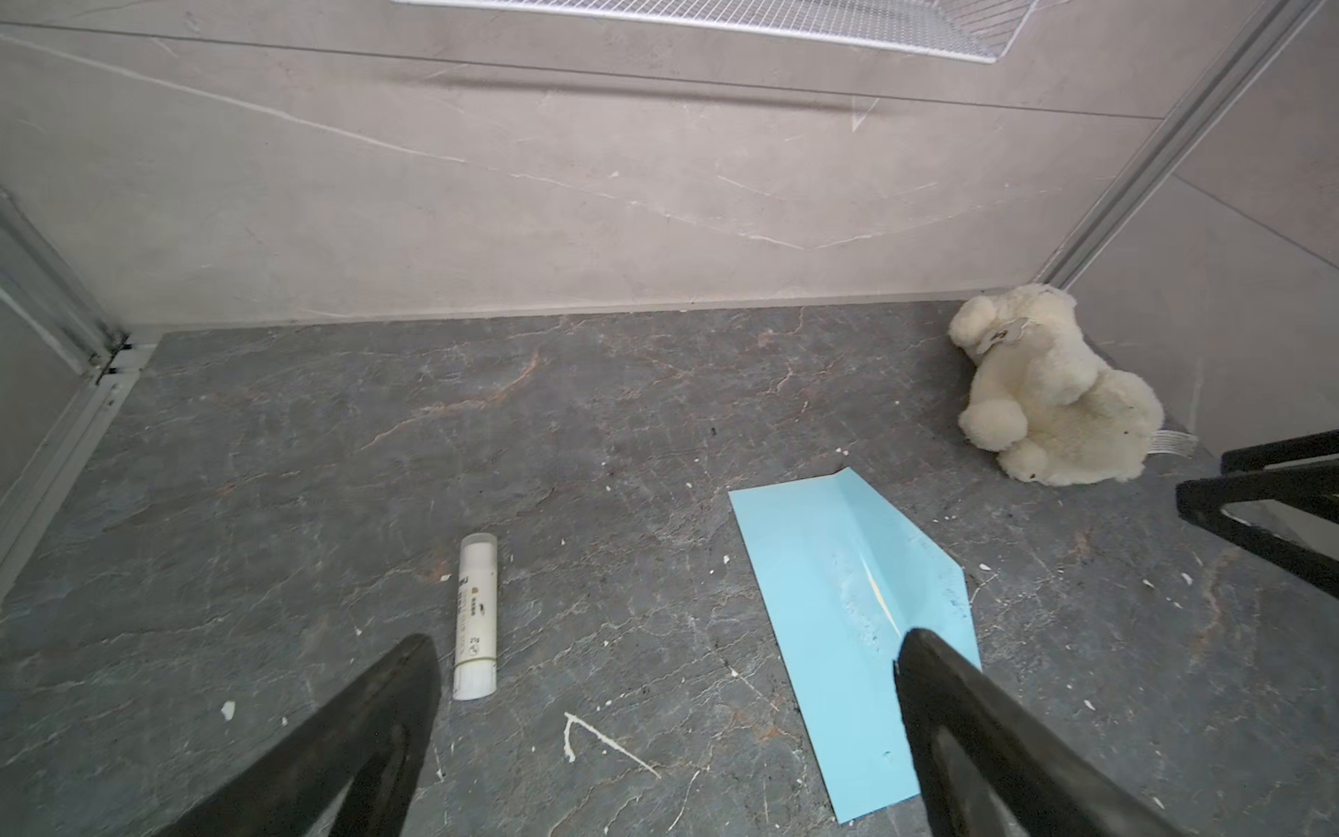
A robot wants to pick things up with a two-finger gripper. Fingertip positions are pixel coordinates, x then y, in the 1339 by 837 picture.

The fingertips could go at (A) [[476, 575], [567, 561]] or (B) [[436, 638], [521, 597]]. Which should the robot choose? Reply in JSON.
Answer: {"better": "B", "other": "finger_hits_object"}

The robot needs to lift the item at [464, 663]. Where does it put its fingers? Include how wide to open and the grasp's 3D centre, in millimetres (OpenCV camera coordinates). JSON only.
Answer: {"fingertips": [[445, 621], [515, 609]], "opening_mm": 46, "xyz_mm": [-132, 144, 328]}

